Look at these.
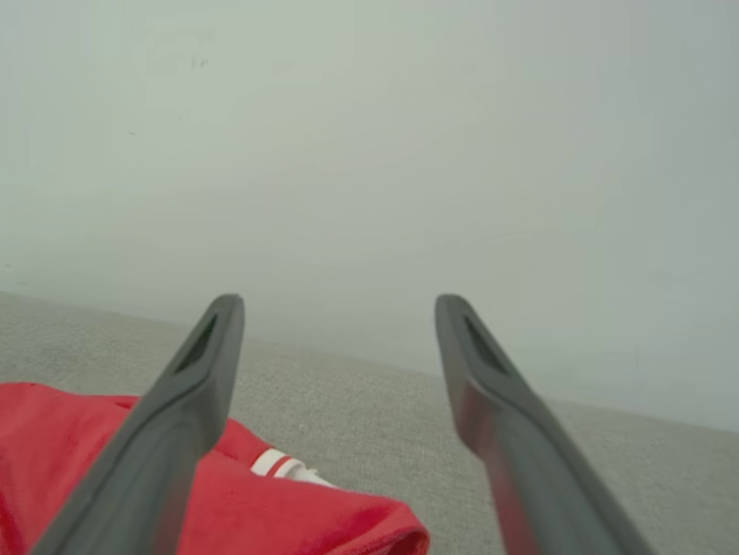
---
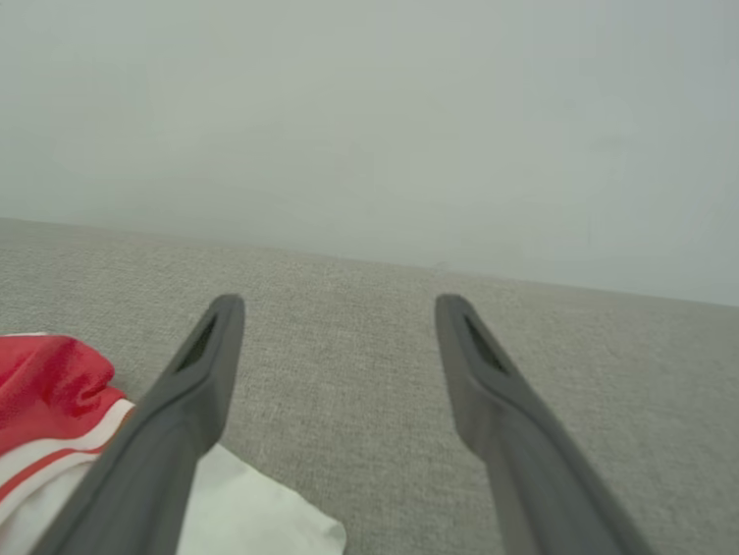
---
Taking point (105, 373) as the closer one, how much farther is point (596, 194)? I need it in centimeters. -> 31.1
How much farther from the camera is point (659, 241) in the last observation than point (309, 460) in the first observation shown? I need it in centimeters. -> 21.9
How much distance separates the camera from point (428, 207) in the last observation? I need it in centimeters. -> 52.5
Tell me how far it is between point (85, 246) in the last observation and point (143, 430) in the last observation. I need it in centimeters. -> 31.8
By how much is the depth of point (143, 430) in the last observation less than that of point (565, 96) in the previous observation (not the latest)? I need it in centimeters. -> 42.6
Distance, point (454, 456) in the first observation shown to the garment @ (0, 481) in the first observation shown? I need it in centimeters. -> 25.4
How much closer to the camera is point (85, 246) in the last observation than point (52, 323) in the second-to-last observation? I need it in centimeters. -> 10.3
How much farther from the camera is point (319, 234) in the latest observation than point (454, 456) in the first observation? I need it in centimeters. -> 23.4
